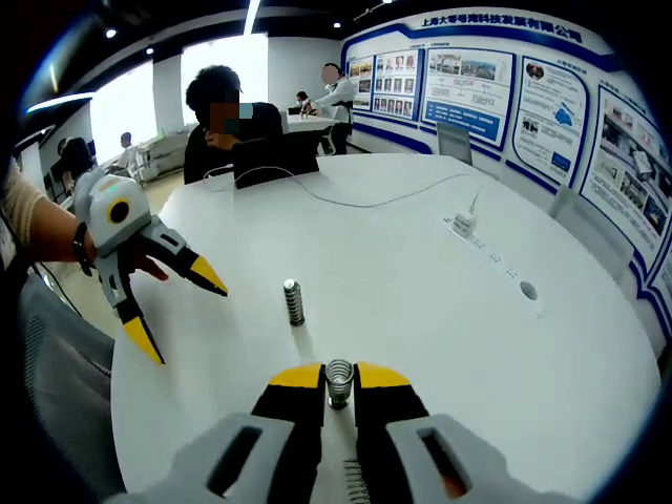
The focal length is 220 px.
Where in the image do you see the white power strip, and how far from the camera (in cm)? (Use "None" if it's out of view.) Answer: (494, 257), 32 centimetres
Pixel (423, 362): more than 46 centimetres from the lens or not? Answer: Nope
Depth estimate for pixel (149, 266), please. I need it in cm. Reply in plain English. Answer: The depth is 20 centimetres.
